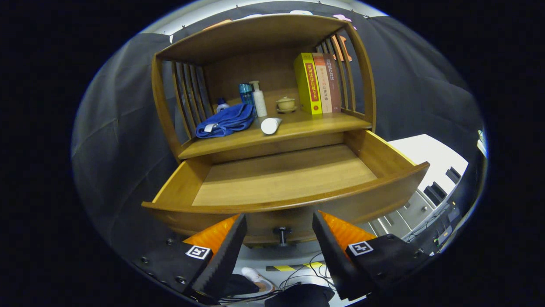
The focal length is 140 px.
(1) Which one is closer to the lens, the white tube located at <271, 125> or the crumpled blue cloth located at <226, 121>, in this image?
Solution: white tube
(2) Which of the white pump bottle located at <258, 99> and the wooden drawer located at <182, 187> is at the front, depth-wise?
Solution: wooden drawer
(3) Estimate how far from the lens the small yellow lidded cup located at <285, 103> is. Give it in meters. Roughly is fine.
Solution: 0.53
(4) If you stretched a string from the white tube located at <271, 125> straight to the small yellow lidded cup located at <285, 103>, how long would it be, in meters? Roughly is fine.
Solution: 0.27
